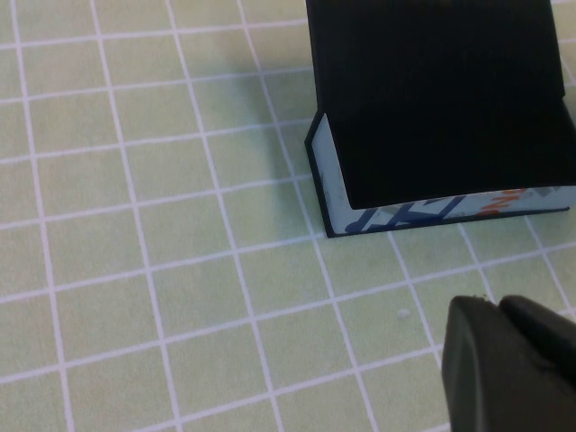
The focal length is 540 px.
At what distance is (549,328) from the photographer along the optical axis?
0.310 feet

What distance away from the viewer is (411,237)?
0.329 m

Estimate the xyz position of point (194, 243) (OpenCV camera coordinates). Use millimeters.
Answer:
(-50, 11, 303)

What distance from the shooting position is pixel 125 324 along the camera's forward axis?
0.914 ft

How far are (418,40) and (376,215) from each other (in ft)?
0.347

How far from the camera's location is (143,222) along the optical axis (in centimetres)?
30.4

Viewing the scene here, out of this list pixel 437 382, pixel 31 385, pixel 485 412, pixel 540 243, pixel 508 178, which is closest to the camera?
pixel 485 412

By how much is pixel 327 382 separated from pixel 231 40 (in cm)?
23.1

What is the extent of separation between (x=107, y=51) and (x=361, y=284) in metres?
0.216

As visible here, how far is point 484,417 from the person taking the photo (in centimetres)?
6.6

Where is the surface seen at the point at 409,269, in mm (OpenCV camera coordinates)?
(74, 27, 320)

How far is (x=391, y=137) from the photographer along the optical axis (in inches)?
12.25

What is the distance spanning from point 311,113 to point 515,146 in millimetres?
125

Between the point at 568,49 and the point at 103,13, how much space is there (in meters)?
0.344

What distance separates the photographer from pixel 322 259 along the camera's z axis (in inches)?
12.31

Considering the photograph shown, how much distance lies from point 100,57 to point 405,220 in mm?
215

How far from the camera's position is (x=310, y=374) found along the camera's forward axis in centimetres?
28.4

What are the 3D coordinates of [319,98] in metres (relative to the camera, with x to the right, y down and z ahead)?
(0.020, -0.071, 0.309)

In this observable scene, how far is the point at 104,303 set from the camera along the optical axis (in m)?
0.281

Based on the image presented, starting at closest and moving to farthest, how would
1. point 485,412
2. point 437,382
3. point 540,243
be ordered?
point 485,412
point 437,382
point 540,243

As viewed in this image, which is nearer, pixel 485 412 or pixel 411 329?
pixel 485 412

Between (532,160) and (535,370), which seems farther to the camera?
(532,160)

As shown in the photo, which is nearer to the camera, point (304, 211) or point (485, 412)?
point (485, 412)
